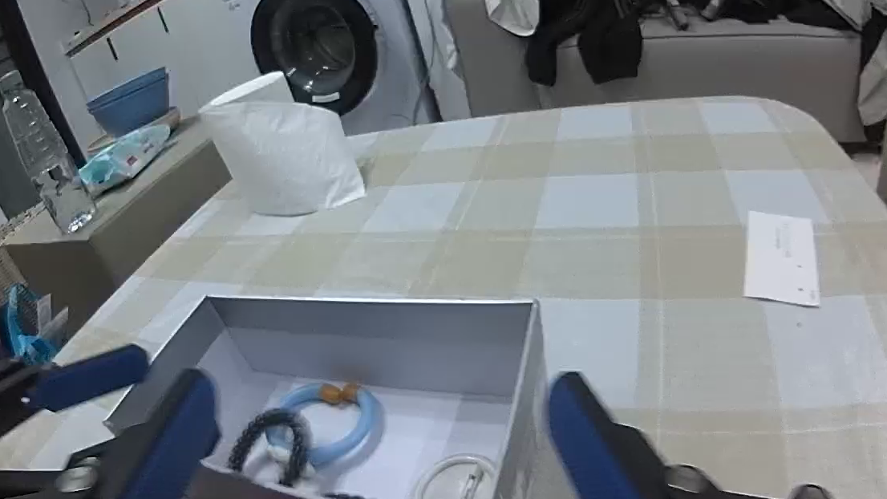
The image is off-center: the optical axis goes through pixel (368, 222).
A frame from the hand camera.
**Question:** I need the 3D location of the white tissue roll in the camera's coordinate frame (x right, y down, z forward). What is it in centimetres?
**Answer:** (-9.7, -7.9, 46.0)

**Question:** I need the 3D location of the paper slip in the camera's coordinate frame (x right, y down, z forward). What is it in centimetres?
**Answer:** (23.5, 1.3, 22.5)

